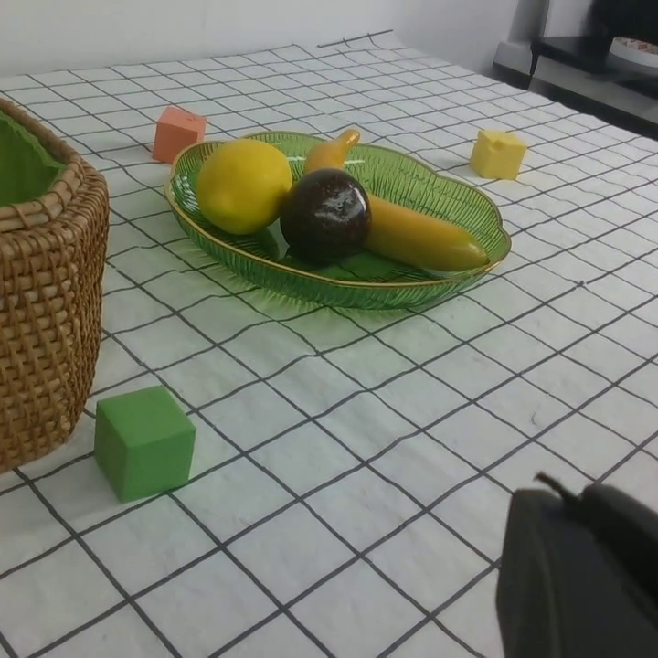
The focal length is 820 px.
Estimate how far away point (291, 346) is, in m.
0.521
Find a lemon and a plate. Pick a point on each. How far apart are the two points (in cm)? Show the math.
Lemon: at (244, 176), depth ≈ 57.3 cm
Plate: at (370, 281), depth ≈ 57.5 cm
Difference in the image plane ≈ 11.4 cm
Depth difference = 57.5 - 57.3 = 0.2 cm
Distance = sqrt(difference in the image plane^2 + depth difference^2) = sqrt(11.4^2 + 0.2^2) = 11.4 cm
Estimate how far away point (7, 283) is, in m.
0.322
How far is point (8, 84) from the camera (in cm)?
83.7
